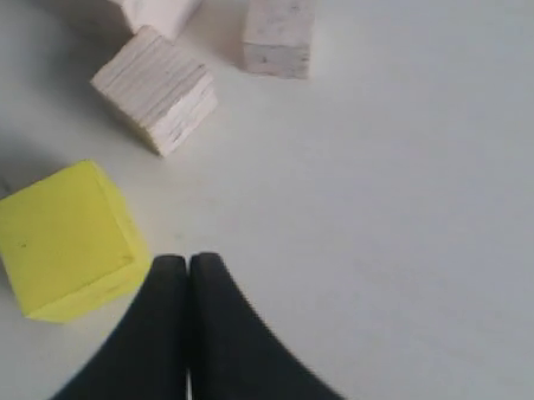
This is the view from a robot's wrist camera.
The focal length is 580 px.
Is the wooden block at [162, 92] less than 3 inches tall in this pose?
Yes.

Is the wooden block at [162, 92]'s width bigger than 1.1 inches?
Yes.

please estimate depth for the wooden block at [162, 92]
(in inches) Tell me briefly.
Roughly 12.6 inches from the viewpoint.

